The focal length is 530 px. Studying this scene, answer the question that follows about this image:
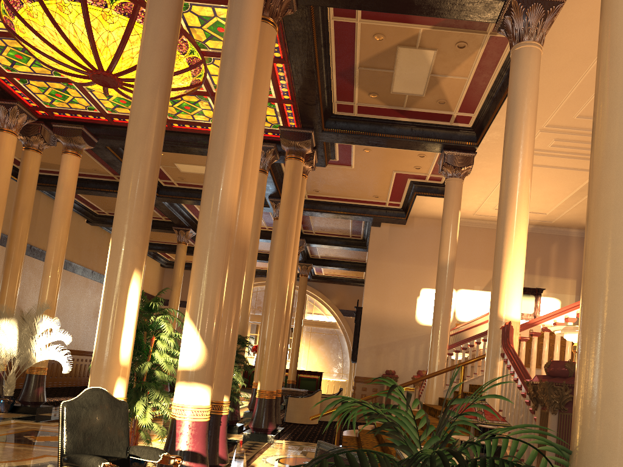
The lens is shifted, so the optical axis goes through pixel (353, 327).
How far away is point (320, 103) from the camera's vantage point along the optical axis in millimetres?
9100

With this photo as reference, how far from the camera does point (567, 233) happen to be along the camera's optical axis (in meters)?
15.9

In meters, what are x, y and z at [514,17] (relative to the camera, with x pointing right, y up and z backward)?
(1.84, 3.64, -6.20)

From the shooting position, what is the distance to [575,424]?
1.74m

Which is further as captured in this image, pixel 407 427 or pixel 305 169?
pixel 305 169

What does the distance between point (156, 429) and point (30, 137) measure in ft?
27.7

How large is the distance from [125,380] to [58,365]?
15.3 meters

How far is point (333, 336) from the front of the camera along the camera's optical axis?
2692 centimetres

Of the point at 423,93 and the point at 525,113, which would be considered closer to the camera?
the point at 525,113

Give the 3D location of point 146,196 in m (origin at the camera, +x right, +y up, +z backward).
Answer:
(-2.04, 1.29, -5.19)

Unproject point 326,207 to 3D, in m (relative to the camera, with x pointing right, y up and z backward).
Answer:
(-0.81, 3.44, -15.15)

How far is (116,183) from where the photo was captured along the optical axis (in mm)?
15095

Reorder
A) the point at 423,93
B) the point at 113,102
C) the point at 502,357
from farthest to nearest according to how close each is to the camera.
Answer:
the point at 113,102 > the point at 423,93 > the point at 502,357

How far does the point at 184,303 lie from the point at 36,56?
63.2 ft

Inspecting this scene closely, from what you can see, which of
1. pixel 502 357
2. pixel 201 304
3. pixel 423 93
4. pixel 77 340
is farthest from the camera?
pixel 77 340

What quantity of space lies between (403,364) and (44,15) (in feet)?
38.0

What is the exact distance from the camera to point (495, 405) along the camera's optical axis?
580 centimetres

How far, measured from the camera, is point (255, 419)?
9639 mm

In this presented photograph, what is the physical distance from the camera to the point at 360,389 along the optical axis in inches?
616

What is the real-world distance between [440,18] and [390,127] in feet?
9.94

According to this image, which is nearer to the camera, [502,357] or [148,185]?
[148,185]

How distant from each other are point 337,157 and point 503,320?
24.2 ft

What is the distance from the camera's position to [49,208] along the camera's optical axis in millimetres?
16711
